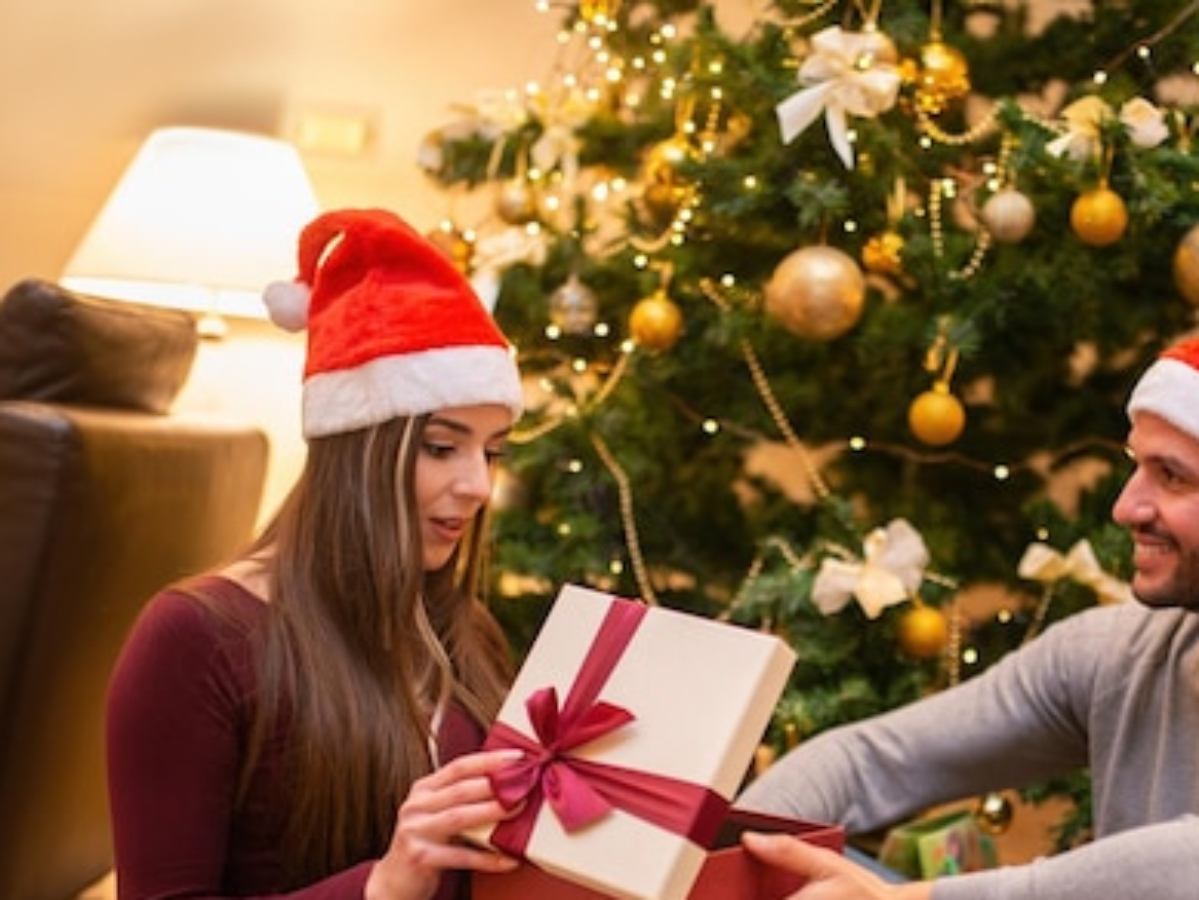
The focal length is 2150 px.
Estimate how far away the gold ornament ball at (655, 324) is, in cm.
293.9
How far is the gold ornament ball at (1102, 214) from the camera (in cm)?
275.2
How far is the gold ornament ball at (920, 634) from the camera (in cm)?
282.8
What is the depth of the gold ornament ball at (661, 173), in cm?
302.9
